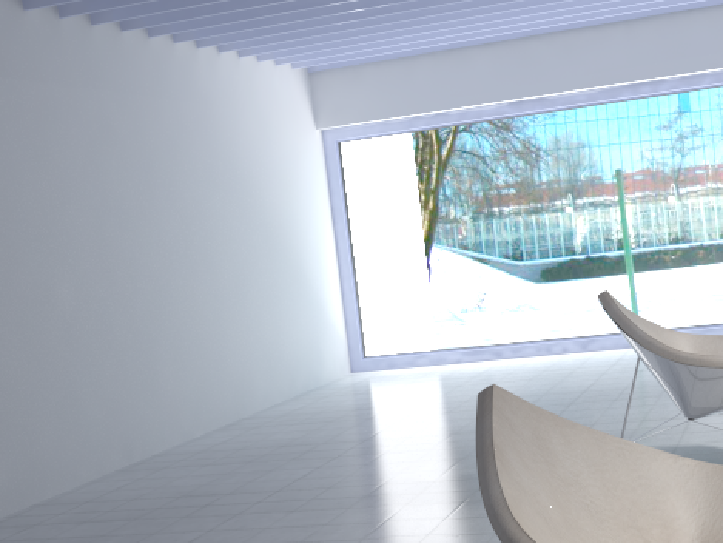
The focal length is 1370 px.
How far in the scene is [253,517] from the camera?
5.65 m

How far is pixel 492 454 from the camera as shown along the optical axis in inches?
106

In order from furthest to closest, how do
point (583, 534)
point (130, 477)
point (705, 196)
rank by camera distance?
point (705, 196)
point (130, 477)
point (583, 534)

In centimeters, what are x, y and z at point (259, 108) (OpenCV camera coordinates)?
(-74, -117, 1005)

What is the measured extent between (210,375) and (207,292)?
21.3 inches

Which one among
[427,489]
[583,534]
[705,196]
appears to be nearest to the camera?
[583,534]

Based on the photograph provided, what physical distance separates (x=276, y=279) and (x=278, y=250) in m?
0.23

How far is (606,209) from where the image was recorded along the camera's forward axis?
12234 mm

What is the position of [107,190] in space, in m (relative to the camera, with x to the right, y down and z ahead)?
(-1.43, -0.45, 7.73)

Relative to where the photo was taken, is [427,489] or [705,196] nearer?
[427,489]

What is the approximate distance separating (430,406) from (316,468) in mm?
1956

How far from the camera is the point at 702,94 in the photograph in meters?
11.9

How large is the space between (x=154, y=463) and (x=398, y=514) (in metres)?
2.53

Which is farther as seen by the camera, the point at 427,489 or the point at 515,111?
the point at 515,111

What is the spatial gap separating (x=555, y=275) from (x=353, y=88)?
272cm

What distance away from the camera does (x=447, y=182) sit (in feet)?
41.6

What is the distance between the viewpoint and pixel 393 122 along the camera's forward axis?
1109cm

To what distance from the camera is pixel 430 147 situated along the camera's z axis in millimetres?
12700

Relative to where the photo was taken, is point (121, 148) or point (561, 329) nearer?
point (121, 148)

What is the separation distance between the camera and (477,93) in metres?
10.7

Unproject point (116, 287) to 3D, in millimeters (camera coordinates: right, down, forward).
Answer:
(-1376, 93, 7693)

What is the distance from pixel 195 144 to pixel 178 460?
7.60 feet

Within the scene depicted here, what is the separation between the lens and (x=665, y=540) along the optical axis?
115 inches
